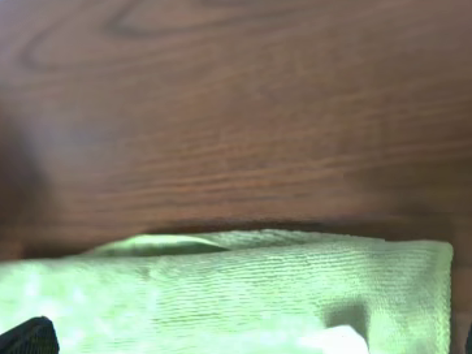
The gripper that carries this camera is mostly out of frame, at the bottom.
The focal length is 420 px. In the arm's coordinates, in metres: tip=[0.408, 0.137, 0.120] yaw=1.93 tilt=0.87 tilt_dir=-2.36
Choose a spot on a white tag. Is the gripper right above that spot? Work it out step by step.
White tag: at (342, 344)
Spot straight below the gripper: (357, 348)
Error right in the picture ≈ -0.007 m
Error up in the picture ≈ 0.002 m
Picture right, in the arm's axes = (cos(yaw), sin(yaw)) = (cos(1.93), sin(1.93)) = (-0.352, 0.936)
Picture up, in the arm's axes = (-sin(yaw), cos(yaw)) = (-0.936, -0.352)
Move = error right × picture right + error up × picture up = -0.007 × (-0.352, 0.936) + 0.002 × (-0.936, -0.352) = (0.001, -0.007) m
Target = tip + move = (0.408, 0.137) + (0.001, -0.007) = (0.409, 0.130) m
Length of the move = √(0.001² + (-0.007)²) = 0.007 m
Lined up (within 0.02 m)? 0.007 < 0.02, so yes
